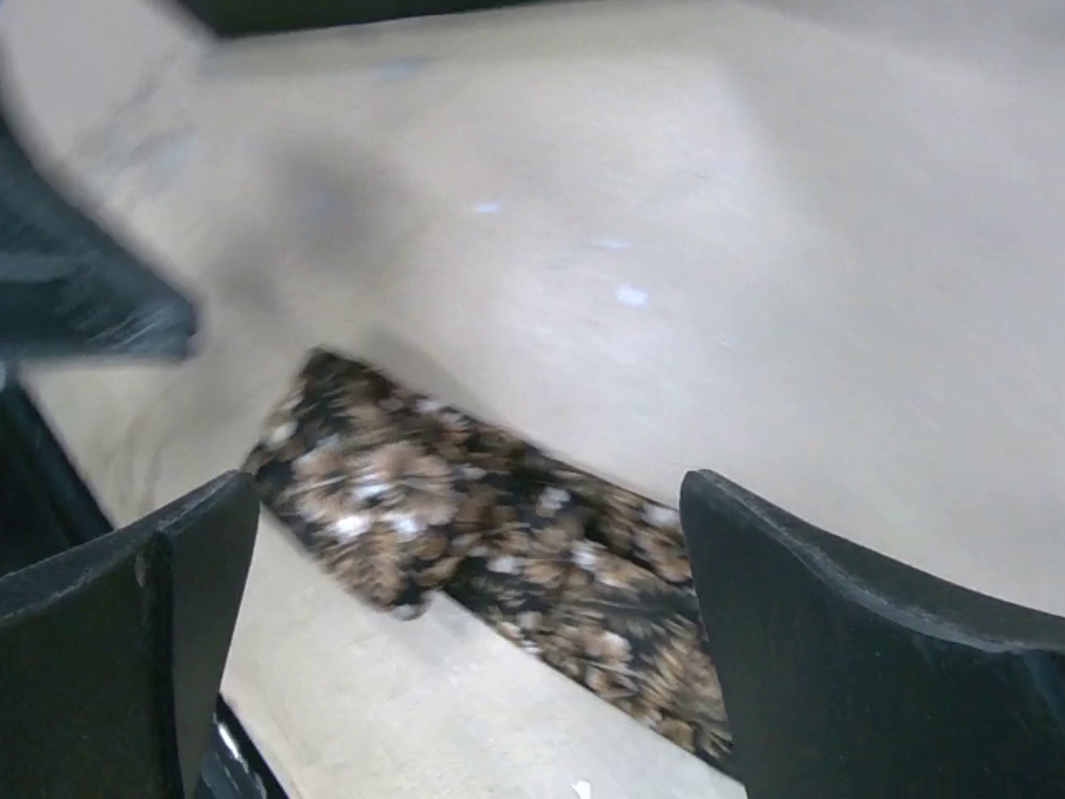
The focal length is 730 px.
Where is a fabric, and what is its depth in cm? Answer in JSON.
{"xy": [425, 503], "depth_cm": 22.2}
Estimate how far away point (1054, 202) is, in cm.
20.2
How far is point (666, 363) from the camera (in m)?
0.244
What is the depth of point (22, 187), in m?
0.172
